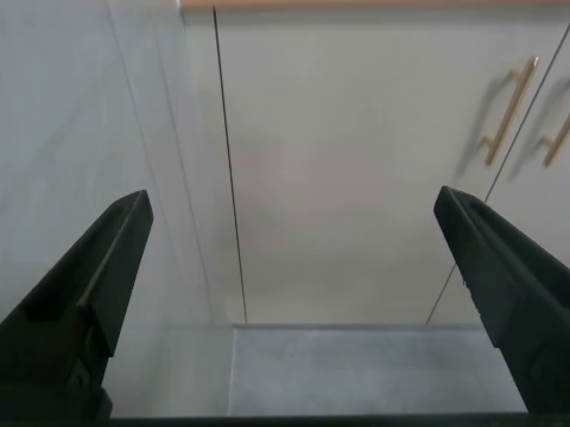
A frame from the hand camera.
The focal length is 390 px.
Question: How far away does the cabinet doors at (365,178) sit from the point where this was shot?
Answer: The depth is 22.2 in.

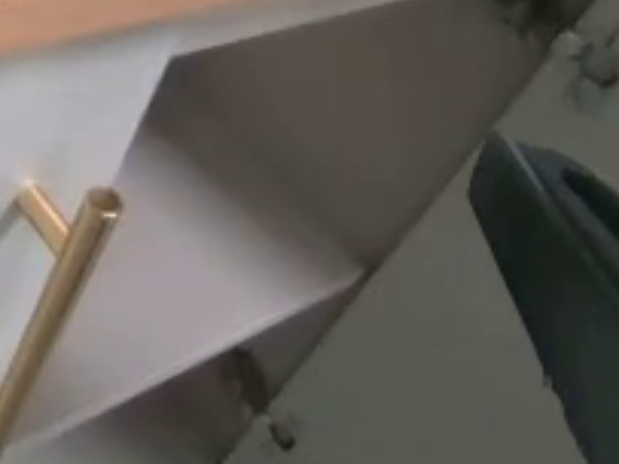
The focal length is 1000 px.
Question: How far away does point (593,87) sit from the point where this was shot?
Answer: The depth is 24.3 in.

